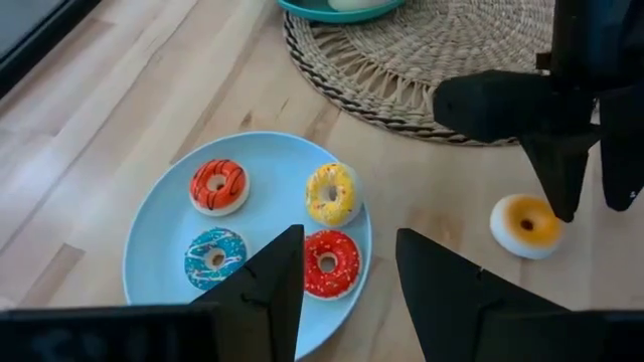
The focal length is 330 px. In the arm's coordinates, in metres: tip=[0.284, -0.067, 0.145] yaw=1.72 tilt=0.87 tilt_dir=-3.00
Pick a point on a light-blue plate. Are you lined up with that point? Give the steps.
Light-blue plate: pixel (161, 236)
Going straight down, the gripper lands at: (338, 310)
Offset right in the image: about -0.146 m
Offset up in the image: about 0.058 m
Image right, in the arm's axes = (cos(yaw), sin(yaw)) = (cos(1.72), sin(1.72)) = (-0.149, 0.989)
Image up, in the arm's axes = (-sin(yaw), cos(yaw)) = (-0.989, -0.149)
Move = offset right * image right + offset up * image up = -0.146 * (-0.149, 0.989) + 0.058 * (-0.989, -0.149) = (-0.036, -0.153) m
Target = tip + move = (0.284, -0.067) + (-0.036, -0.153) = (0.248, -0.220) m
Distance to move = sqrt((-0.036)^2 + (-0.153)^2) = 0.157 m
Lined up (within 0.02 m)? 0.157 >= 0.02, so no
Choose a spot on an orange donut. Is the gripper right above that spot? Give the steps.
Orange donut: pixel (528, 225)
Going straight down, the gripper lands at: (338, 310)
Offset right in the image: about 0.145 m
Offset up in the image: about 0.058 m
Image right, in the arm's axes = (cos(yaw), sin(yaw)) = (cos(1.72), sin(1.72)) = (-0.149, 0.989)
Image up, in the arm's axes = (-sin(yaw), cos(yaw)) = (-0.989, -0.149)
Move = offset right * image right + offset up * image up = 0.145 * (-0.149, 0.989) + 0.058 * (-0.989, -0.149) = (-0.079, 0.135) m
Target = tip + move = (0.284, -0.067) + (-0.079, 0.135) = (0.205, 0.068) m
Distance to move = sqrt((-0.079)^2 + 0.135^2) = 0.156 m
Lined up (within 0.02 m)? 0.156 >= 0.02, so no
